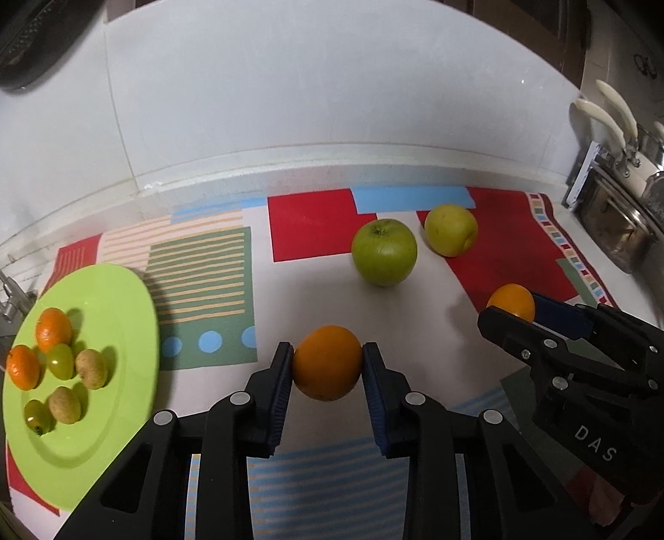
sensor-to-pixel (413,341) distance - 17.0 cm.
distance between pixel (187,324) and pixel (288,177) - 17.0 cm.
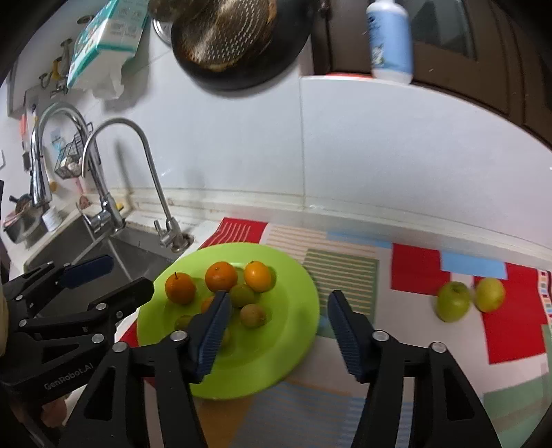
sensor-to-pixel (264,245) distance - 30.5 cm.
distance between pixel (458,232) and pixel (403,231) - 10.4 cm.
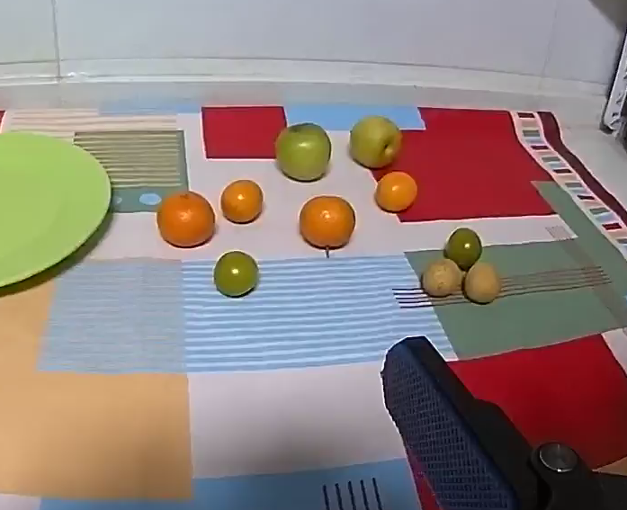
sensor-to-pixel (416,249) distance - 43.1 cm.
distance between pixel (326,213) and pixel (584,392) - 22.4 cm.
